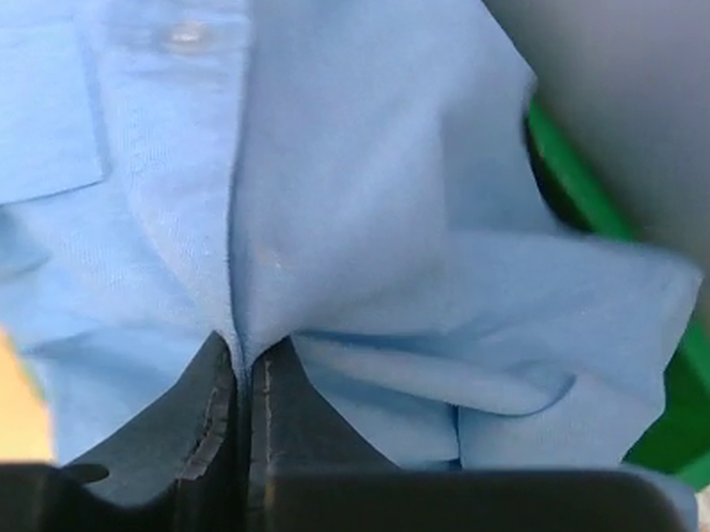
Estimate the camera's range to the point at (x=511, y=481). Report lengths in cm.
around 3.5 cm
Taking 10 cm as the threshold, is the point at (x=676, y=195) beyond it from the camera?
yep
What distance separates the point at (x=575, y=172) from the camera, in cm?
around 28.5 cm
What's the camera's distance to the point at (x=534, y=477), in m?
around 0.035 m
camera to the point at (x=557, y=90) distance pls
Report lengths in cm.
around 25.8 cm
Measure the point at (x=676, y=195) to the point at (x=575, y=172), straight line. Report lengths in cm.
around 5.5 cm
